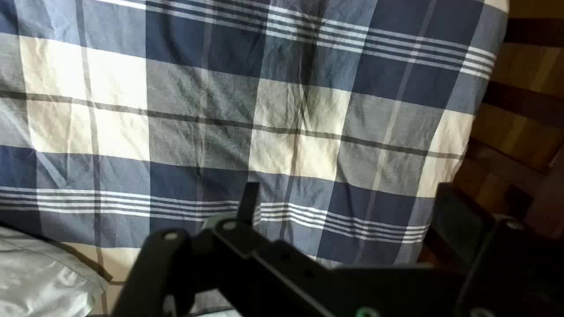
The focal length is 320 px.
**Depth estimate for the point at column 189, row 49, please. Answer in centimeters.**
44cm

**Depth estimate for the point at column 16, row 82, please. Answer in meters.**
0.44m

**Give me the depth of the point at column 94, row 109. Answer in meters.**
0.46m

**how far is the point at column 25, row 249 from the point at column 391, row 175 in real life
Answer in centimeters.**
59cm

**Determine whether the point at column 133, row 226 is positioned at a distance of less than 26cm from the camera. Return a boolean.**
False

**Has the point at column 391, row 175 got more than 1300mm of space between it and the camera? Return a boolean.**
False

